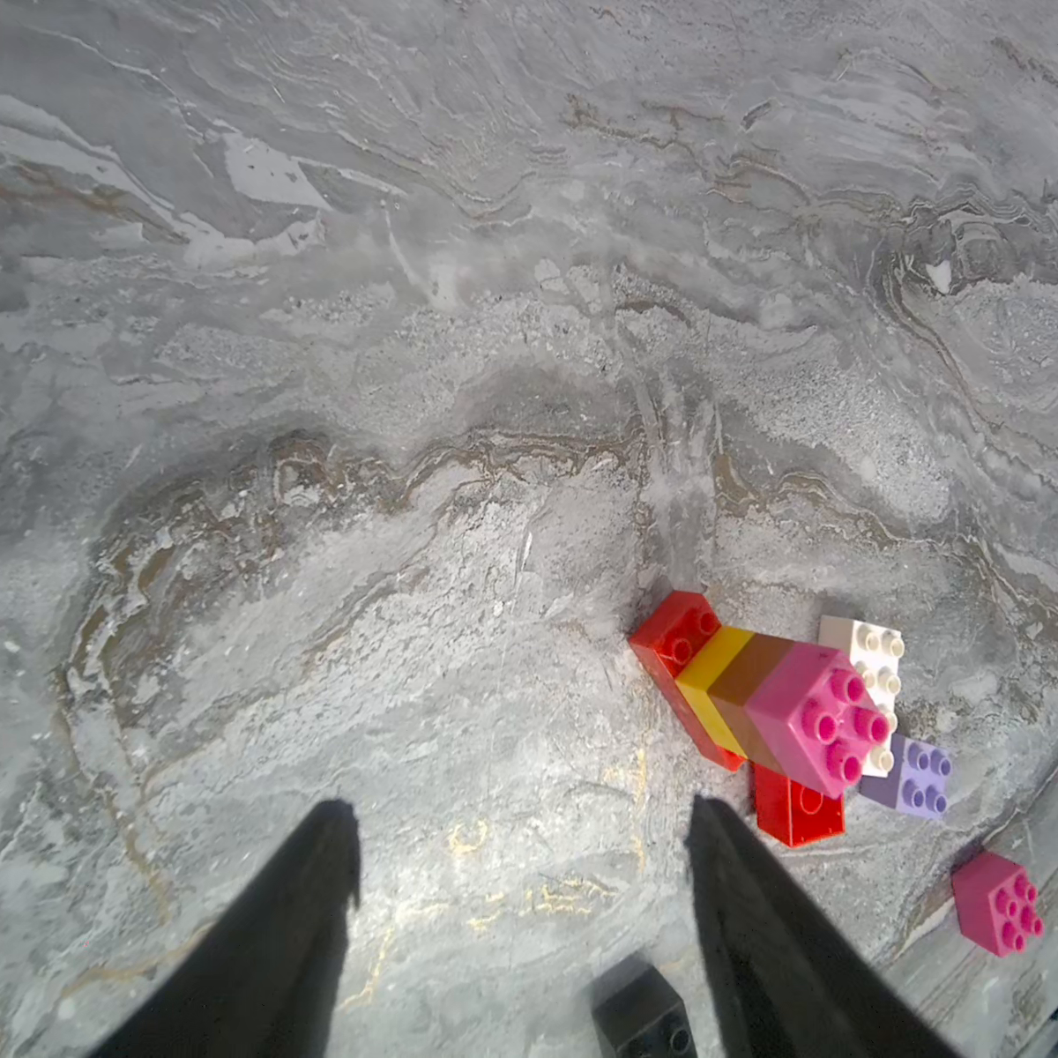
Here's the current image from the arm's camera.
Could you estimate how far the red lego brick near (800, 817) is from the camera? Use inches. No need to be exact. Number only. 10
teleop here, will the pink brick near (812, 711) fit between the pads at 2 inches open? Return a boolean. True
